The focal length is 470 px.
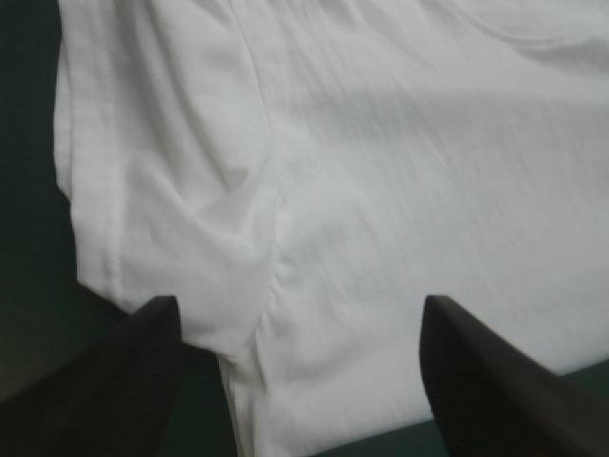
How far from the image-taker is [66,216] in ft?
0.69

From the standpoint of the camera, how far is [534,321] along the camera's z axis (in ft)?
0.77

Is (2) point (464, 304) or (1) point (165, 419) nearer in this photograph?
(1) point (165, 419)

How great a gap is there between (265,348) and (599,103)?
0.733 feet

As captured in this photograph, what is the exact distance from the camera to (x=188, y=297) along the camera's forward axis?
0.621 feet

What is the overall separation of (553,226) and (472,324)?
0.17 metres

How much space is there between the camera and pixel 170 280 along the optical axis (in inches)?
7.58

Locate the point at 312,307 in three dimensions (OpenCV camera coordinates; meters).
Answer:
(0.005, 0.046, 0.212)

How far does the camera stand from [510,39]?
26.0 cm

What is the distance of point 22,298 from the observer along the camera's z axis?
201 millimetres

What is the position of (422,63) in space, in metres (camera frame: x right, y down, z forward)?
(0.064, -0.074, 0.248)

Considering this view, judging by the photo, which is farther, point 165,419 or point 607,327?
point 607,327

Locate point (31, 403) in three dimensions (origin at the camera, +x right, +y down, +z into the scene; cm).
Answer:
(-4.0, 3.0, 7.1)

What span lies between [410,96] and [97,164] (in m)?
0.15

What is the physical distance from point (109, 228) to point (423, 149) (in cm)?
15.4

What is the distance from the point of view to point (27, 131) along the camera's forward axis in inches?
8.35

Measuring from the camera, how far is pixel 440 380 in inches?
4.15

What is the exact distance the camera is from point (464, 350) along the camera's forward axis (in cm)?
9.3

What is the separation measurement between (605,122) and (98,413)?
28.4 centimetres

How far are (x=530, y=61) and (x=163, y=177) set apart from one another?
0.671 feet
